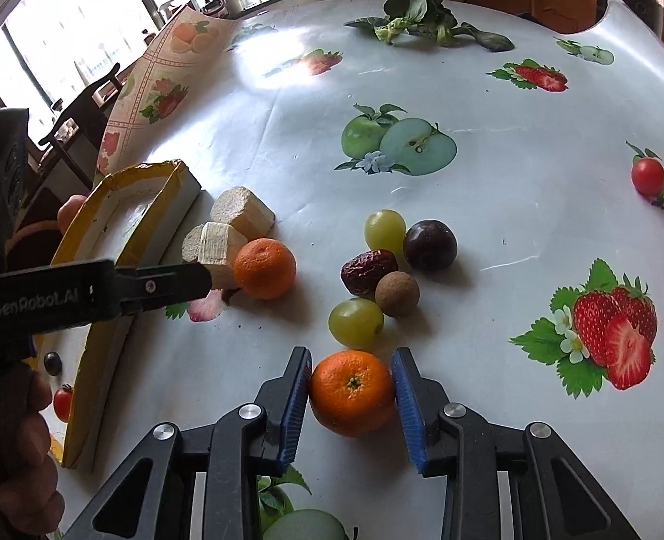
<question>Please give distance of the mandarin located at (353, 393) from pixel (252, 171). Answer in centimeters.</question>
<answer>20.9 centimeters</answer>
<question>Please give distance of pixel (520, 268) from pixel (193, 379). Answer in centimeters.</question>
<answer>20.1 centimeters</answer>
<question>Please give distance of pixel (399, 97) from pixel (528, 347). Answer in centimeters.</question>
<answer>22.4 centimeters</answer>
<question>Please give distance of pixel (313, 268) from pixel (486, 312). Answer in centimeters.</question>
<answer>10.2 centimeters</answer>
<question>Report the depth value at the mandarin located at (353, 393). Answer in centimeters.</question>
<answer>10.1 centimeters</answer>
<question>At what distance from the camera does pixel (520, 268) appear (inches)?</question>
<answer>5.3 inches</answer>
